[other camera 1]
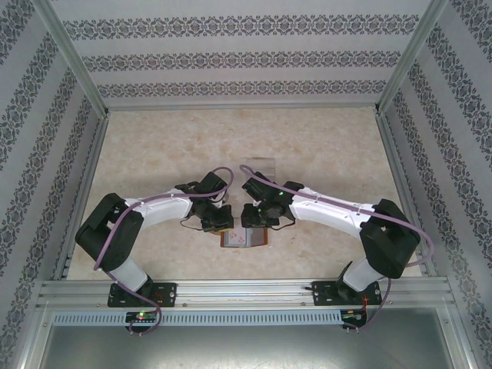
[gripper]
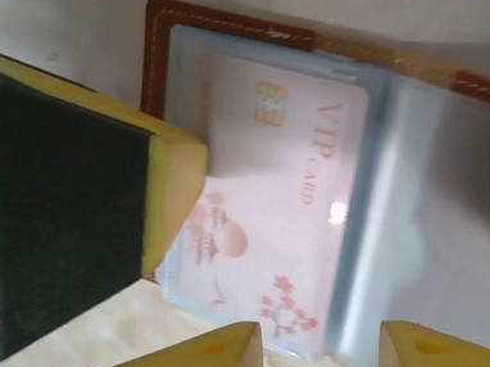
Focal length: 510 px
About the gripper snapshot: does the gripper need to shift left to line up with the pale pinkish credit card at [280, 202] Yes.
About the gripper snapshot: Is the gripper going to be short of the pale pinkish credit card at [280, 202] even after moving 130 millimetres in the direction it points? No.
